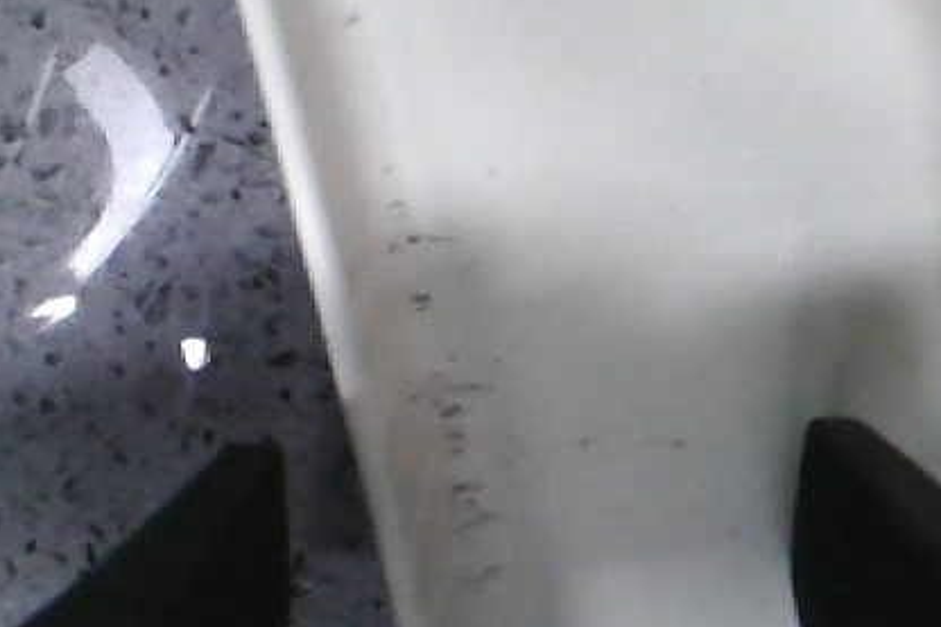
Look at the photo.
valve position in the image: not in the image
tray pixel: (584, 136)
